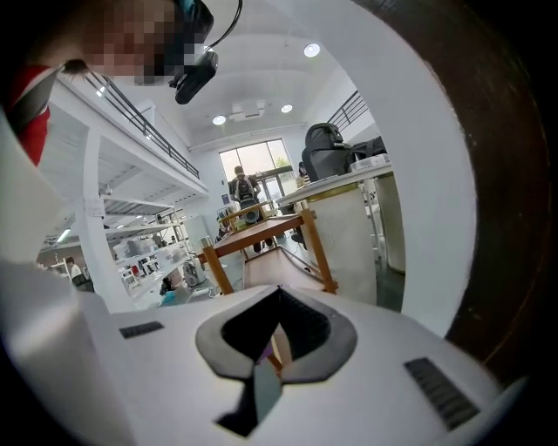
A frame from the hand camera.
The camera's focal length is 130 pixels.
Input: What is the distance between the camera and the surface at (352, 295) (metres)? Use a full sentence.
Output: The z-distance from the camera to the surface at (352, 295) is 0.4 m.
Input: I'm wondering how far the surface at (199, 226) is from the surface at (191, 140). [metres] Use a full sentence.
Output: In the real scene, the surface at (191, 140) and the surface at (199, 226) are separated by 3.6 m, point to point.
Input: Say which is more distant from the camera: the surface at (191, 140) or the surface at (212, 264). Use a full sentence.
Output: Seen from the camera, of the surface at (191, 140) and the surface at (212, 264) the further one is the surface at (191, 140).
Input: Report the point-to-point distance between the surface at (216, 253) and the surface at (204, 233). [metres] Use a full sentence.
Output: In the real scene, the surface at (216, 253) and the surface at (204, 233) are separated by 4.9 m, point to point.
Input: The surface at (204, 233) is less than 2 m from camera, true?
Output: No
Input: Determine whether the surface at (199, 226) is located at a distance greater than 9 m from the camera.
Output: No
Input: Which of these two is further from the camera: the surface at (216, 253), the surface at (277, 141)? Use a full sentence.
Output: Of the surface at (216, 253) and the surface at (277, 141), the more distant from the viewpoint is the surface at (277, 141).
Input: What's the 3D distance the surface at (212, 264) to the surface at (352, 295) (metres)? Use a full sentence.
Output: A string stretched from the surface at (212, 264) to the surface at (352, 295) would measure 0.5 m.
